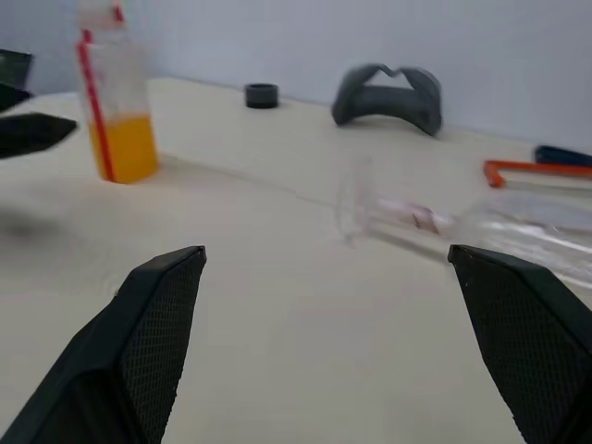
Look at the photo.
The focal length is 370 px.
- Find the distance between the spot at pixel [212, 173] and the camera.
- Roughly 42.6cm from the viewpoint.
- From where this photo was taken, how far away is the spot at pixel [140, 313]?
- Close to 6.3cm.
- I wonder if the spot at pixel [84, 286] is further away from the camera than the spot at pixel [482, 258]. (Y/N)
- Y.
